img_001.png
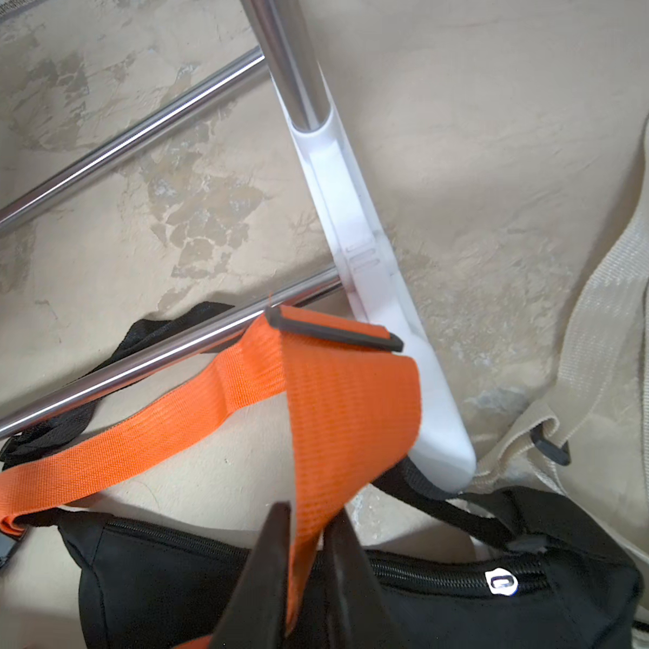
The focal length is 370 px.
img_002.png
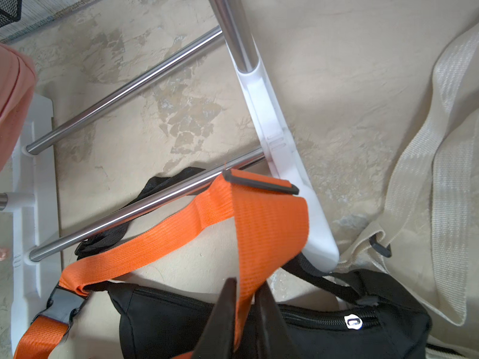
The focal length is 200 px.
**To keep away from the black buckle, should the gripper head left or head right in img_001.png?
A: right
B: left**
B

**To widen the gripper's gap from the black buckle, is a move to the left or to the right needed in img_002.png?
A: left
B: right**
A

